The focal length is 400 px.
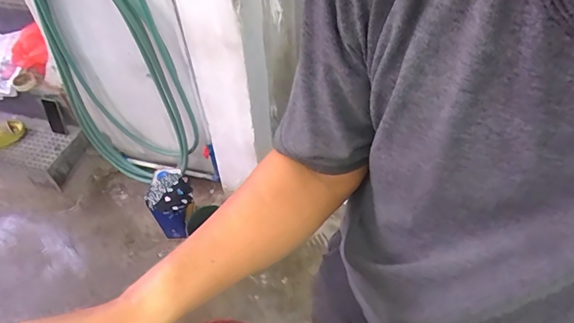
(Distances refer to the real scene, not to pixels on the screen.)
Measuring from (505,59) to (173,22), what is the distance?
106.9 cm

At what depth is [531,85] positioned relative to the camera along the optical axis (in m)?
0.214

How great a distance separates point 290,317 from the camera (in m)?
1.339

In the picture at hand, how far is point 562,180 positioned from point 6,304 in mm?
1620

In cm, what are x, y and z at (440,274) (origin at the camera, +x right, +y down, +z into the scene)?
(12.5, 9.2, 32.7)

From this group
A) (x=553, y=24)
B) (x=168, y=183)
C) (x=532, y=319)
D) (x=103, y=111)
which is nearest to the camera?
(x=553, y=24)

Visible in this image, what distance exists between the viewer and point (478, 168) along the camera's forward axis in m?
0.266

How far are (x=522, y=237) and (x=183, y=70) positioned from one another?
1.215m

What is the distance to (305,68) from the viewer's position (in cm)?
34.1

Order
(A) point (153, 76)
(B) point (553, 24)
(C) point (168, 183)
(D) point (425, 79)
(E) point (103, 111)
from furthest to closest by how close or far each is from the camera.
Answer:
(E) point (103, 111) → (C) point (168, 183) → (A) point (153, 76) → (D) point (425, 79) → (B) point (553, 24)

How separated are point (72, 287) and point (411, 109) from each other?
1523 mm

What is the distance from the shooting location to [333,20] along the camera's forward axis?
28.6 centimetres

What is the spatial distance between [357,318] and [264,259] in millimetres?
264

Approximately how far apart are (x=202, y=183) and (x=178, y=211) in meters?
0.338

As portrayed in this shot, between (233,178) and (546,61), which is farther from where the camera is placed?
(233,178)

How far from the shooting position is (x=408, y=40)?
0.828 feet

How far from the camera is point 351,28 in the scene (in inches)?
10.63

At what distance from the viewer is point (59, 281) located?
148.2 cm

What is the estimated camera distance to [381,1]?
0.248 m

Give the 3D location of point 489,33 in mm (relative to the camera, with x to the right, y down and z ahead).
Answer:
(110, -69, 217)

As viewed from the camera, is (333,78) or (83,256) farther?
(83,256)

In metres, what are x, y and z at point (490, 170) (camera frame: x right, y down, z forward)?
(0.133, 0.006, 0.262)
